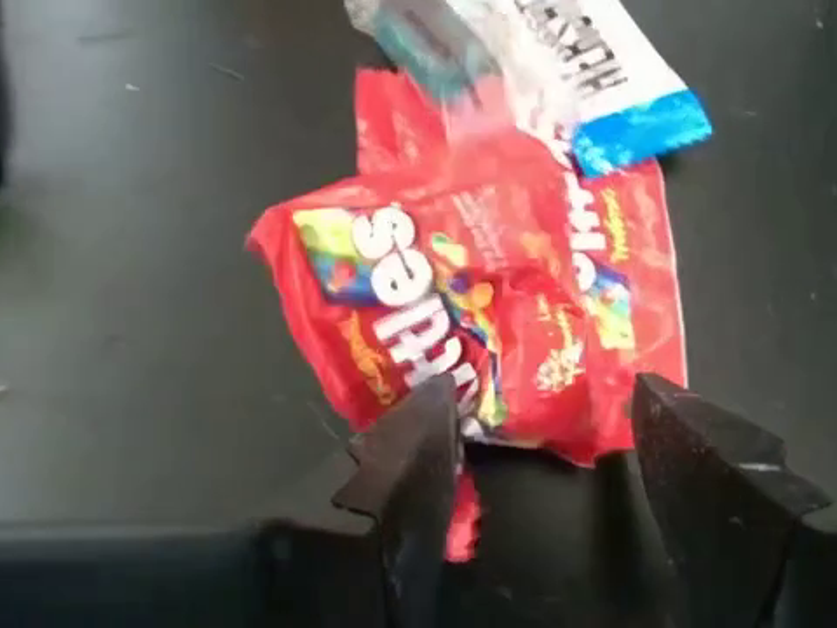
- If each object's y is its pixel distance from the top edge of the image, which is farther from zero, the blue-and-white candy @ column 576, row 70 or the red candy packet @ column 452, row 299?
- The red candy packet.
- Mirror this picture across its horizontal midline: is the blue-and-white candy @ column 576, row 70 now right or left of centre?
- Right.
- Ranked by vertical place in the image, with rank 1 nearest the top edge, which of the red candy packet @ column 452, row 299 or the blue-and-white candy @ column 576, row 70 has the lower-numbered rank?
- The blue-and-white candy.
- To centre the blue-and-white candy @ column 576, row 70, which direction would be counterproductive to pan, right or left?
- Left.
